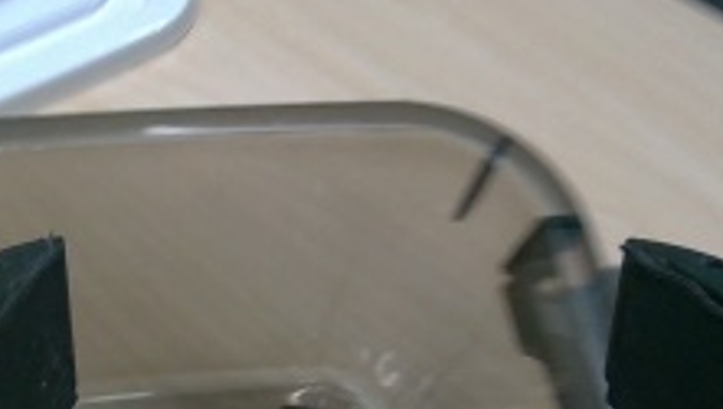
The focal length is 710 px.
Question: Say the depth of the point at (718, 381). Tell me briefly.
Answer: The point at (718, 381) sits about 3.2 inches away.

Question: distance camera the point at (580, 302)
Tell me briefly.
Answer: Looks like 5.7 inches.

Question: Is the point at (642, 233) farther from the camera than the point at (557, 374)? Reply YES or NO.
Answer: YES

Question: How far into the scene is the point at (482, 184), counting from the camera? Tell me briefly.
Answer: About 6.5 inches.

